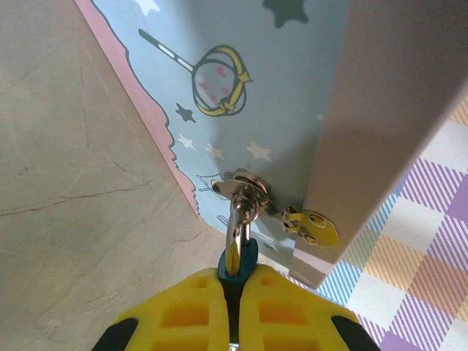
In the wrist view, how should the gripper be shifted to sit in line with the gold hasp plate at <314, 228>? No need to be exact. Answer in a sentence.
The end effector points straight at the gold hasp plate at <314, 228> after shifting 1 inch right and 1 inch up.
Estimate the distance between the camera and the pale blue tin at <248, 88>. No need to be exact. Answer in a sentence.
Seen from the camera, the pale blue tin at <248, 88> lies at a depth of 2 inches.
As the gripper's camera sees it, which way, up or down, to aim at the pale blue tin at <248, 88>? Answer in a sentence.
In image space, the end effector points at the pale blue tin at <248, 88> after moving up.
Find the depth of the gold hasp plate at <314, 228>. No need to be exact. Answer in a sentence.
The depth at the gold hasp plate at <314, 228> is 3 inches.
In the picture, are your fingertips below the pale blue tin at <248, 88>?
Yes.
